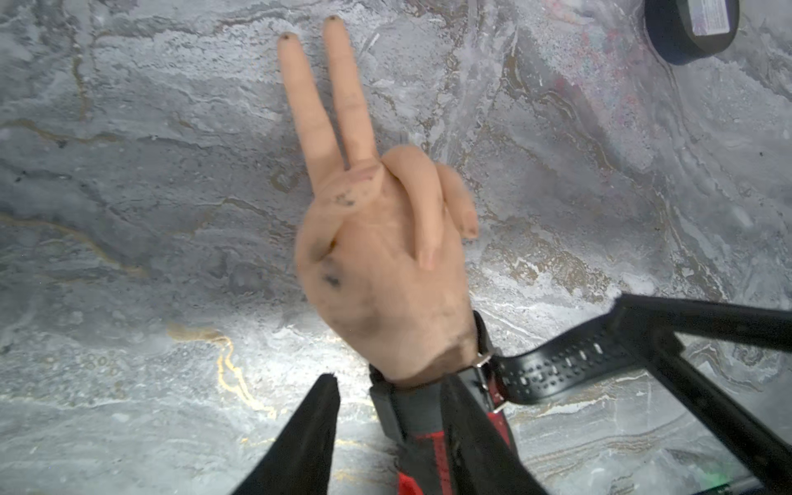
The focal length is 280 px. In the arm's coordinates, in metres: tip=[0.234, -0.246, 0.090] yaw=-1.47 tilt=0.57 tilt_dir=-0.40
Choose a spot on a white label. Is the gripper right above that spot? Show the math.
White label: at (708, 23)
Going straight down, the gripper lands at: (369, 355)
Error right in the image ≈ 0.294 m
Error up in the image ≈ 0.218 m
Image right, in the arm's axes = (cos(yaw), sin(yaw)) = (cos(-1.47), sin(-1.47)) = (0.101, -0.995)
Image up, in the arm's axes = (-sin(yaw), cos(yaw)) = (0.995, 0.101)
Move = error right * image right + error up * image up = 0.294 * (0.101, -0.995) + 0.218 * (0.995, 0.101) = (0.247, -0.271) m
Goal = tip + move = (0.234, -0.246) + (0.247, -0.271) = (0.481, -0.517) m
Length of the move = sqrt(0.247^2 + (-0.271)^2) = 0.367 m
Lined up (within 0.02 m)? 0.367 >= 0.02, so no
